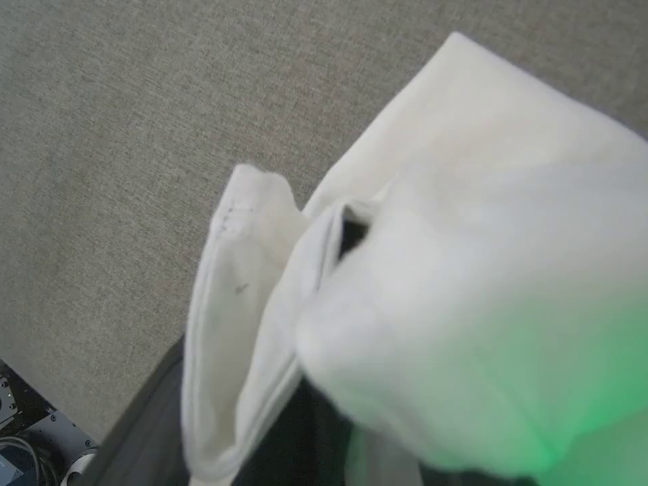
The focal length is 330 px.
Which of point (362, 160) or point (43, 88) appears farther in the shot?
point (43, 88)

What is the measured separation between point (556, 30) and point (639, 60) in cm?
3.0

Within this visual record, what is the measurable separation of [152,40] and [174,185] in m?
0.07

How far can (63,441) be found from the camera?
1.289 feet

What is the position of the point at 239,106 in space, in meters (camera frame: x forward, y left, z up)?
(0.131, 0.034, 0.055)

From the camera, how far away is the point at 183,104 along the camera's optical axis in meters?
0.14

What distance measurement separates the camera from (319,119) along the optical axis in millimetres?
127

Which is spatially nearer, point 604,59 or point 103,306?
point 604,59

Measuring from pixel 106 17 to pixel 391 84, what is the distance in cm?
13.4

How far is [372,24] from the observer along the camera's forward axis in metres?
0.13

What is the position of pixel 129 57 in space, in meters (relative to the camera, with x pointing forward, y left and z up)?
(0.140, 0.086, 0.083)

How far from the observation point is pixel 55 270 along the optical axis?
5.92 inches

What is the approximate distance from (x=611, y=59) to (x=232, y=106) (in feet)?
0.46

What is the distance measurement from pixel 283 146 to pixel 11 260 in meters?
0.15

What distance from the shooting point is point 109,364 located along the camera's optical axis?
147 mm

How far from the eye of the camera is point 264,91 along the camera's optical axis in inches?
5.12

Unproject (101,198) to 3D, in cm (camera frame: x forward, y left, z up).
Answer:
(14.3, 10.0, 2.0)

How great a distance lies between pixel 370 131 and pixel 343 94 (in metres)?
0.02

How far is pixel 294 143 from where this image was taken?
127 mm

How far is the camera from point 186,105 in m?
0.14

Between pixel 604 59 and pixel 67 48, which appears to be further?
pixel 67 48
